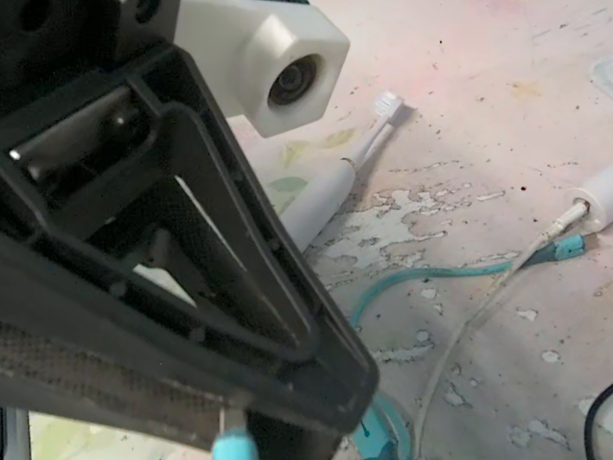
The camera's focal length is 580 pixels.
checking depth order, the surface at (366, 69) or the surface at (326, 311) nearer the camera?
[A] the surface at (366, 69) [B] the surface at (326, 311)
B
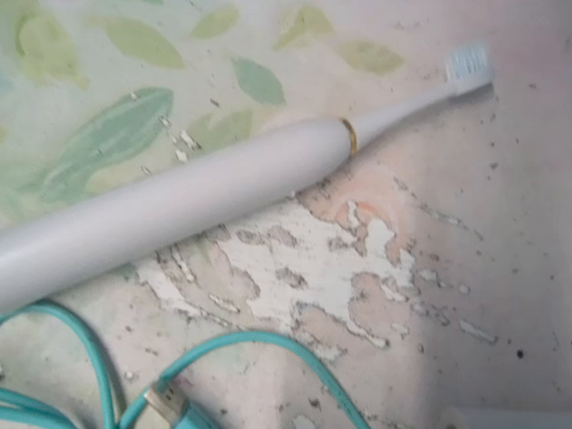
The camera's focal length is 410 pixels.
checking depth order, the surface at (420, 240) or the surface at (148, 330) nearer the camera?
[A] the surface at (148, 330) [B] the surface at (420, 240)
A
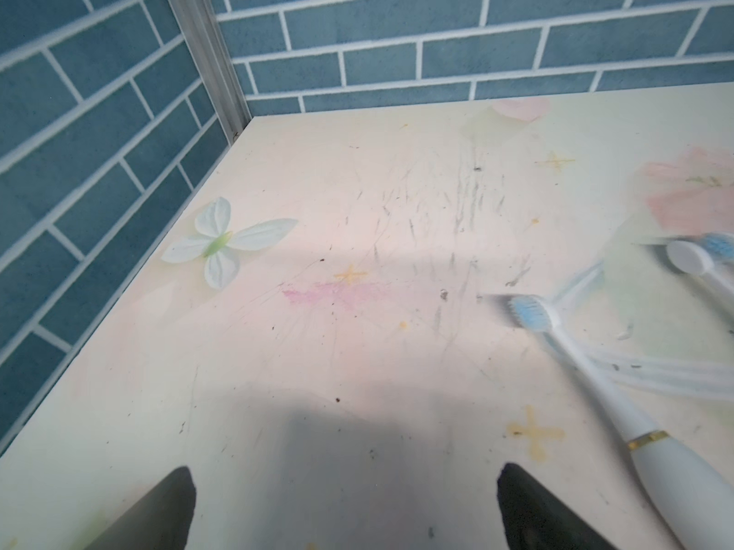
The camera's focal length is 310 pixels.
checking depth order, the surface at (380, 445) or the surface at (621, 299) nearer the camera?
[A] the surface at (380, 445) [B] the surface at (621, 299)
A
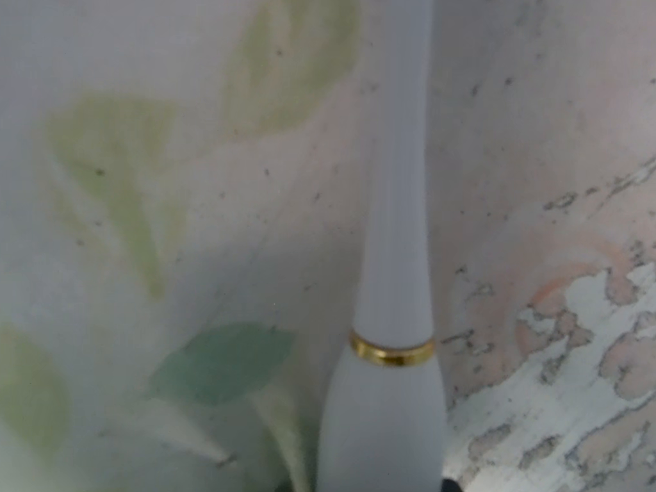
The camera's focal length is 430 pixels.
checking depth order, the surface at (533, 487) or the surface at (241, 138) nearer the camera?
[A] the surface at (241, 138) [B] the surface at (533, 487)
A
